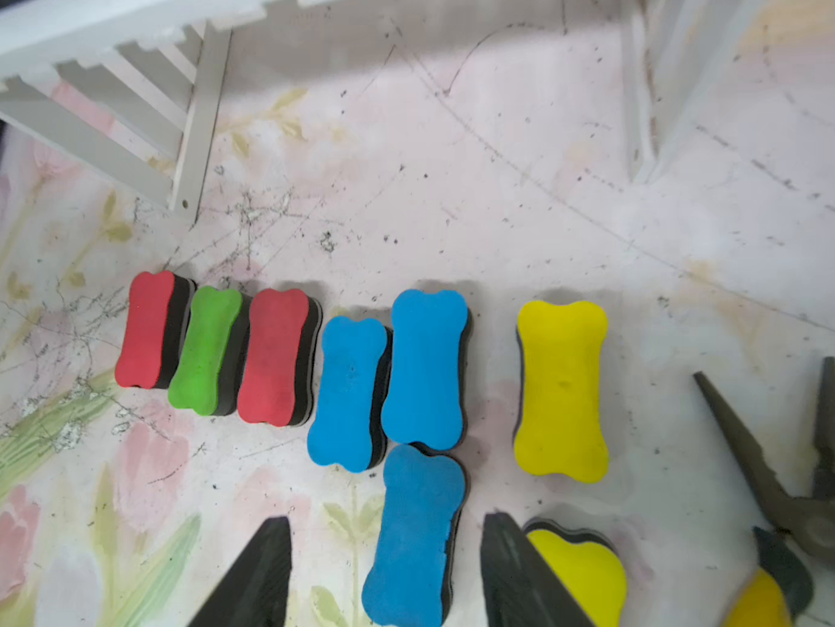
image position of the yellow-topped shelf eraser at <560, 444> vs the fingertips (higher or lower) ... higher
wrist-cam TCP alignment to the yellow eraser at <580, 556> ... right 0.077 m, then down 0.067 m
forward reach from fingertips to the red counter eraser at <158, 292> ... 0.176 m
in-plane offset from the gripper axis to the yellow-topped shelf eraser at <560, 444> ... right 0.073 m, then down 0.037 m
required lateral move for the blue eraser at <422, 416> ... right
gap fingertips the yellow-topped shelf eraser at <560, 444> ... 0.105 m
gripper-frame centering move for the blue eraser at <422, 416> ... right 0.018 m, then down 0.043 m
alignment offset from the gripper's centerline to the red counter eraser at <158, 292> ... left 0.147 m, then down 0.024 m
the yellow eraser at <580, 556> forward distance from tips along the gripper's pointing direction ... 0.040 m
